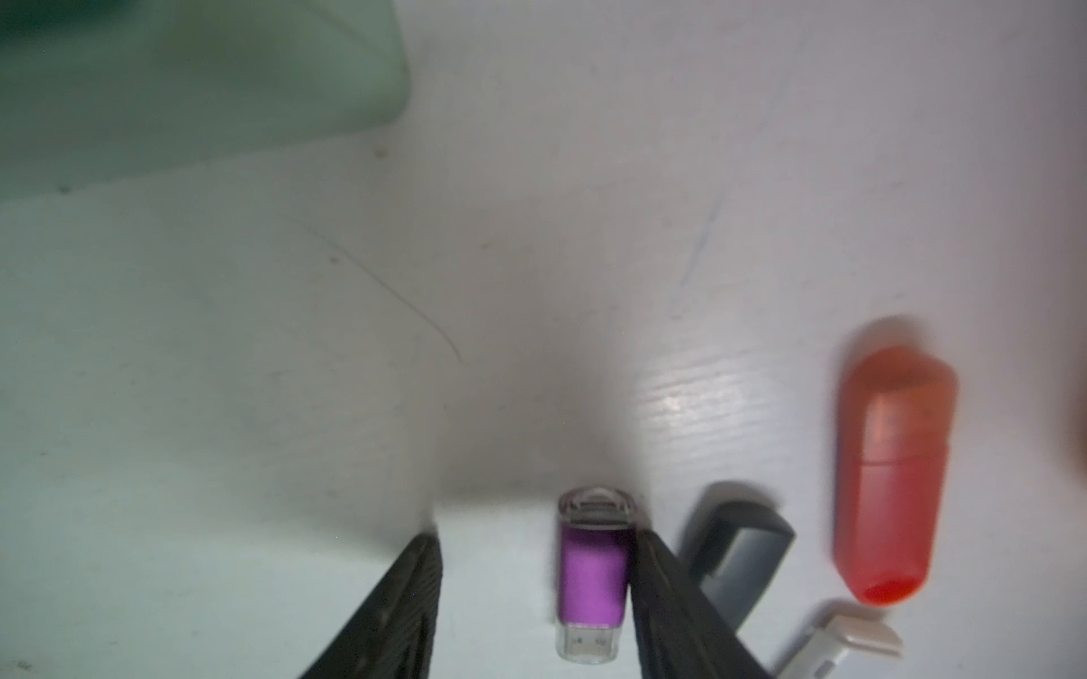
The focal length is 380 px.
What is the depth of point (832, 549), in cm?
9.5
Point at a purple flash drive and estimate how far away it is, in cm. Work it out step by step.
Location: (594, 510)
Endpoints: (560, 574), (628, 575)
Span in pixels = √((628 − 560)² + (575 − 574)²) = 68 px
Physical span ≈ 1.6 cm
Distance = focal length × physical span ÷ span in pixels = 380 × 1.6 ÷ 68 = 8.9 cm
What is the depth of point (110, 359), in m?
0.075
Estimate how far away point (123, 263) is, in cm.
6.8
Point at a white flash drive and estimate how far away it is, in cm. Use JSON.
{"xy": [855, 649], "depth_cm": 9.8}
